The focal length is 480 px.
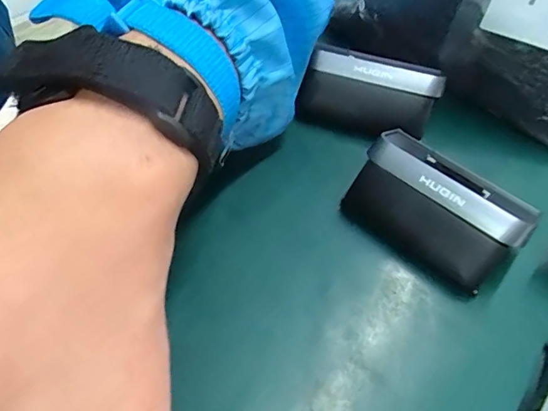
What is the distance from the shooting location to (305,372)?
17.3cm

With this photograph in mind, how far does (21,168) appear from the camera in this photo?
113 millimetres

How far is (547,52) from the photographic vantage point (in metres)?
0.230

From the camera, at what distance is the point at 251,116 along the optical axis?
0.203 meters

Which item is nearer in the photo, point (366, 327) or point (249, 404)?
point (249, 404)

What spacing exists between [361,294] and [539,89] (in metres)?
0.142

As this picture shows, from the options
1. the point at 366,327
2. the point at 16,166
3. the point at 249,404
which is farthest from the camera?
the point at 366,327

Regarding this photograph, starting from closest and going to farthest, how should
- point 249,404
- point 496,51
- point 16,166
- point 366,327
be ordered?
1. point 16,166
2. point 249,404
3. point 366,327
4. point 496,51

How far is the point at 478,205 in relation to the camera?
19.1 centimetres

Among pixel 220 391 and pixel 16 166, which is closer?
pixel 16 166

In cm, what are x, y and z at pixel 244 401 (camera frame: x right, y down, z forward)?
(-1.0, 6.7, 16.4)

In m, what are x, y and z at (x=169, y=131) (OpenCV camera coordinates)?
(-0.030, -0.021, 0.137)

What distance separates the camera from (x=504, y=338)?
0.184m

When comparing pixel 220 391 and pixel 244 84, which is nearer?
pixel 220 391

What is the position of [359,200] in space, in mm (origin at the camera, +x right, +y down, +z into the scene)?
(39, -2, 215)

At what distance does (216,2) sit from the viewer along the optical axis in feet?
0.588

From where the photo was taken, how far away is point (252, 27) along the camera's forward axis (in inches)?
7.35

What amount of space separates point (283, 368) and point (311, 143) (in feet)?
0.393

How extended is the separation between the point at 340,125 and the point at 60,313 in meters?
0.187

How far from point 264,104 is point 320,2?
0.183 feet

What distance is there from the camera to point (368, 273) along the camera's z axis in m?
0.200

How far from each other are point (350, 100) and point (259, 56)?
0.258ft

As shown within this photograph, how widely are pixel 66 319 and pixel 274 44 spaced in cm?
13.6
